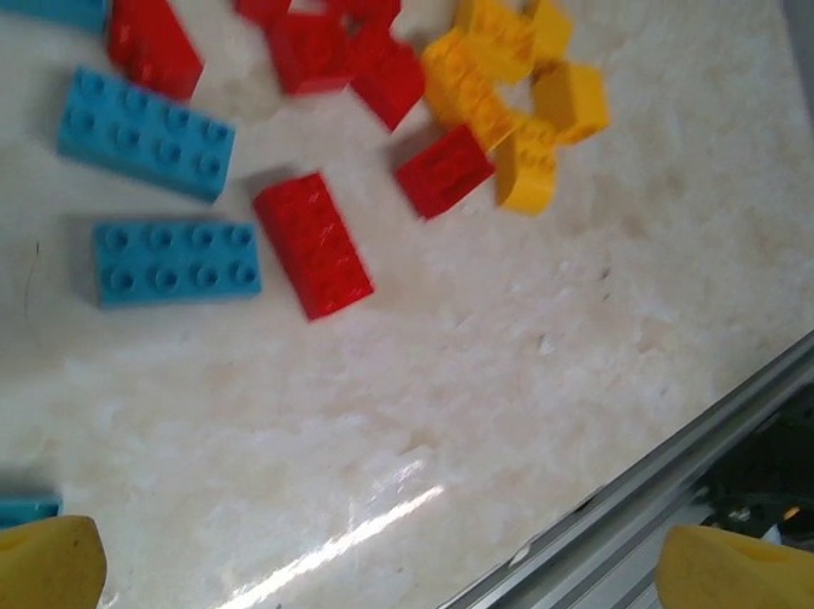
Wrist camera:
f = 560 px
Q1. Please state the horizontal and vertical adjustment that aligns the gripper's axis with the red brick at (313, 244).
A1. 31 mm to the left; 1 mm up

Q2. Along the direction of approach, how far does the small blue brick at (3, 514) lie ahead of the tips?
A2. approximately 74 mm

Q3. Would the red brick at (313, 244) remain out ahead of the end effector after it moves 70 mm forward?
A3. yes

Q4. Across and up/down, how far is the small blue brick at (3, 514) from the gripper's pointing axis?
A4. 129 mm to the left; 63 mm down

